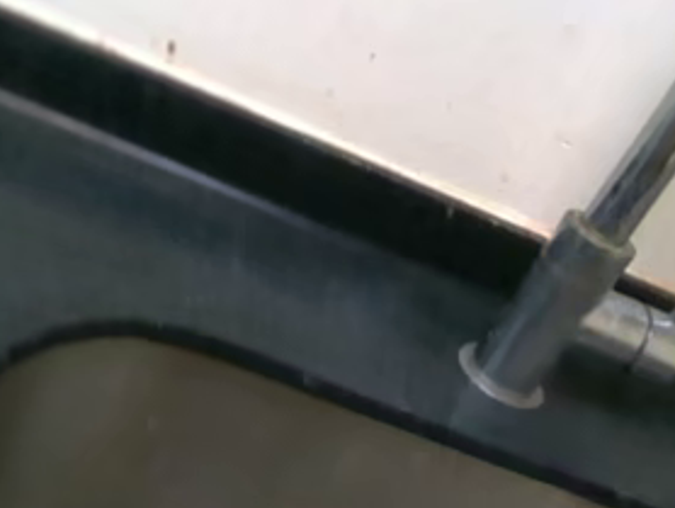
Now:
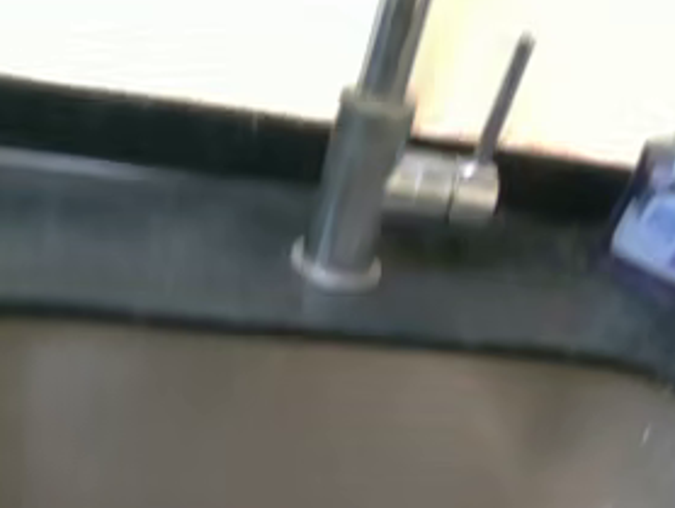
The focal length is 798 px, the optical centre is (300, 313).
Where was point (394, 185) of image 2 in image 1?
[590, 321]
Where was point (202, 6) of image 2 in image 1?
[435, 90]
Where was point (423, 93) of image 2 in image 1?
hidden
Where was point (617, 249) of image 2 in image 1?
out of view
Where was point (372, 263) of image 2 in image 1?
[536, 387]
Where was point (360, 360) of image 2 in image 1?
[507, 484]
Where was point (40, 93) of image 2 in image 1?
[256, 131]
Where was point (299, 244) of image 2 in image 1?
[469, 348]
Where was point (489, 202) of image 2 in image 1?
out of view
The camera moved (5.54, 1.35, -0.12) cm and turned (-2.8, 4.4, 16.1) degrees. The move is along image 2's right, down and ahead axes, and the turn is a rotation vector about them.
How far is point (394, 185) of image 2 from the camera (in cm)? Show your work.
In image 1: (590, 321)
Lens distortion: small
Corrected for the turn = (590, 321) rotated by (2.8, -4.4, -16.1) degrees = (510, 212)
Shift in x = 510 - 394 = 116 px
Pixels from centre = 510 - 300 = 210 px
Depth = (focal length * move right - pixels from centre * move ahead) / shift = (798 * 5.54 - 210 * (-0.12)) / 116 = (4420.92 - (-25.2)) / 116 = 4446.12 / 116 = 38.3 cm
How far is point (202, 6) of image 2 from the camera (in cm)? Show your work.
In image 1: (435, 90)
Lens distortion: small
Corrected for the turn = (435, 90) rotated by (2.8, -4.4, -16.1) degrees = (302, 29)
Shift in x = 302 - 202 = 100 px
Pixels from centre = 302 - 300 = 2 px
Depth = (focal length * move right - pixels from centre * move ahead) / shift = (798 * 5.54 - 2 * (-0.12)) / 100 = (4420.92 - (-0.24)) / 100 = 4421.16 / 100 = 44.2 cm
